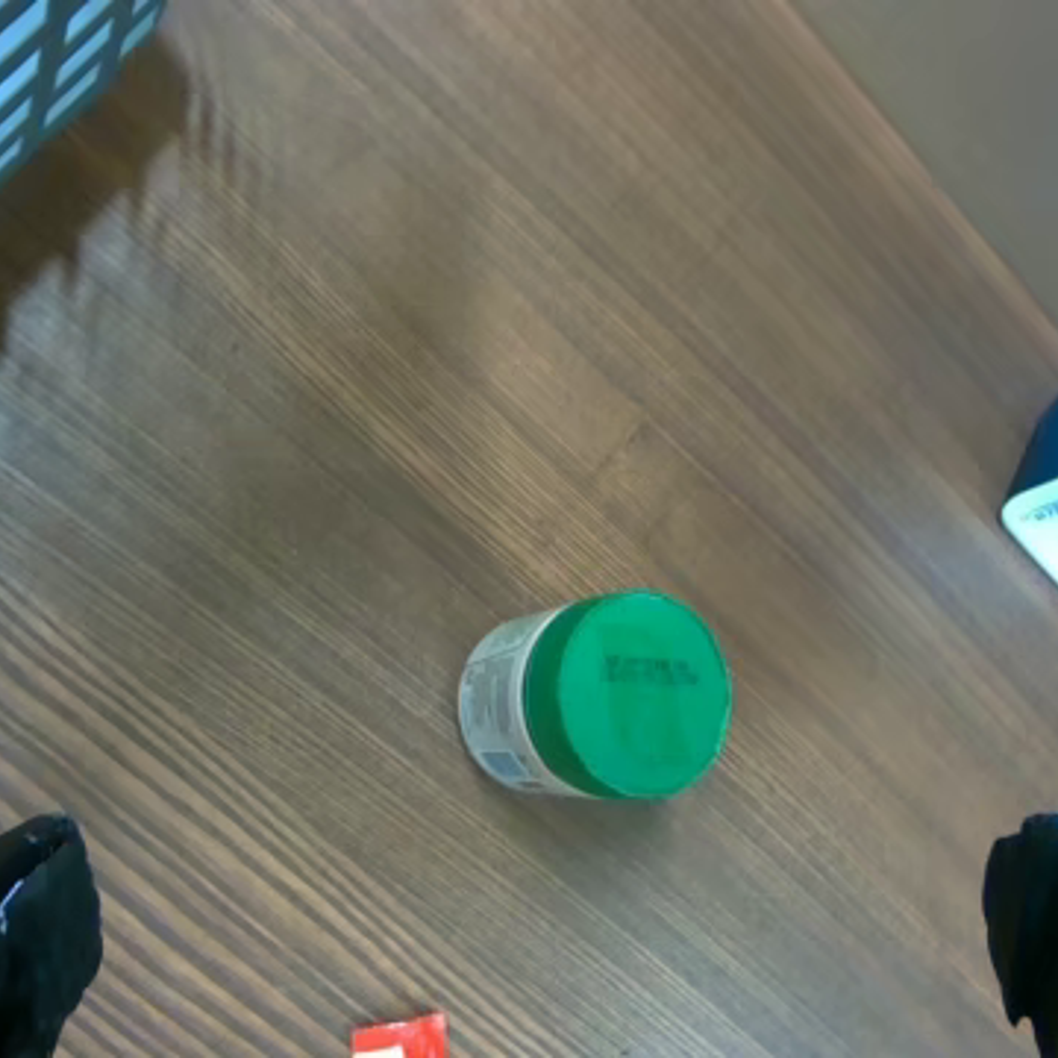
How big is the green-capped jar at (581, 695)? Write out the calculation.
Real size: about 9.6 cm
Edges: (459, 695), (730, 695)
Size in the image = 730 - 459 = 271 px
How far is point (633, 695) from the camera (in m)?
0.301
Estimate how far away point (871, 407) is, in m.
0.506
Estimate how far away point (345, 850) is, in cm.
33.0
